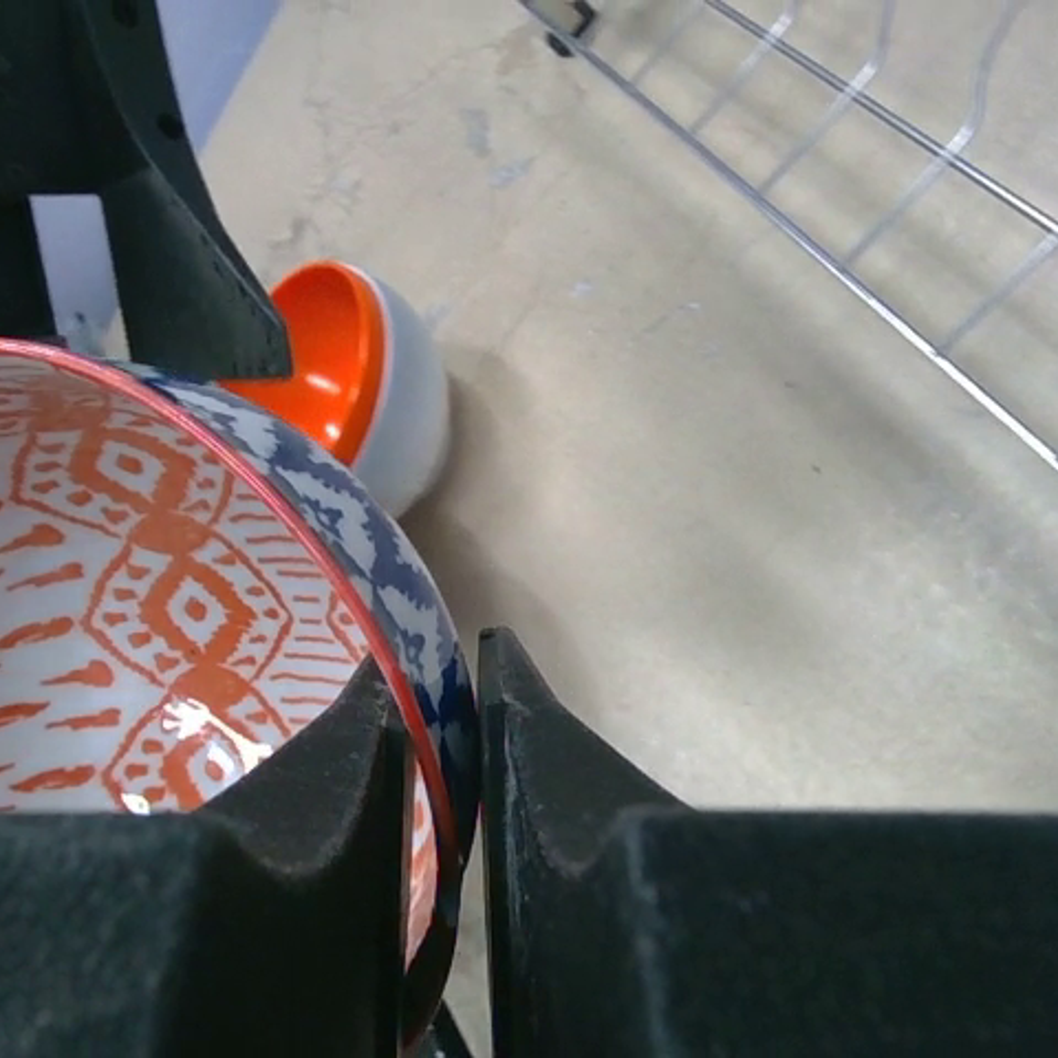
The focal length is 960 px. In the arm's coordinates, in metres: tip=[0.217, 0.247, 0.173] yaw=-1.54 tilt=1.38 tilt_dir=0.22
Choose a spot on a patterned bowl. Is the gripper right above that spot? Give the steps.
Patterned bowl: pixel (100, 578)
Where the gripper would land: (877, 770)
Offset right in the image ≈ -0.055 m
Offset up in the image ≈ 0.018 m
Image right, in the arm's axes = (cos(yaw), sin(yaw)) = (cos(-1.54), sin(-1.54)) = (0.031, -1.000)
Image up, in the arm's axes = (-sin(yaw), cos(yaw)) = (1.000, 0.031)
Move = offset right · image right + offset up · image up = -0.055 · (0.031, -1.000) + 0.018 · (1.000, 0.031) = (0.016, 0.056) m
Target = tip + move = (0.217, 0.247) + (0.016, 0.056) = (0.233, 0.303) m
Distance to move = √(0.016² + 0.056²) = 0.058 m
Lined up (within 0.02 m)? 0.058 ≥ 0.02, so no
